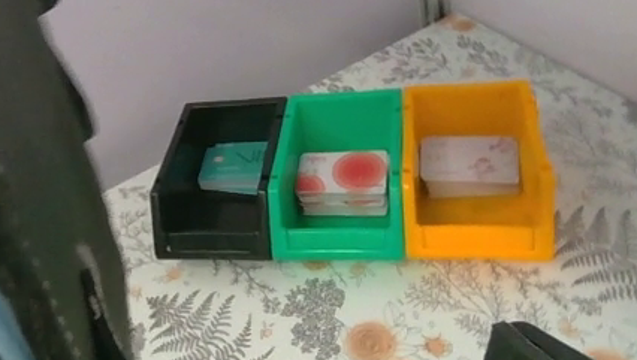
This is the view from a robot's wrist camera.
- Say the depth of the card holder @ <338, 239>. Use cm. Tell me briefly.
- In this image, the depth of the card holder @ <338, 239> is roughly 59.9cm.
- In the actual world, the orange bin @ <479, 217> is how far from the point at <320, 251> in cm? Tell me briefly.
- The estimated distance from the point at <320, 251> to the orange bin @ <479, 217> is 15.4cm.
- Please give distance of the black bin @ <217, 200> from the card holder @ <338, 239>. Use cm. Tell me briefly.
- The 3D distance between the black bin @ <217, 200> and the card holder @ <338, 239> comes to 17.5cm.
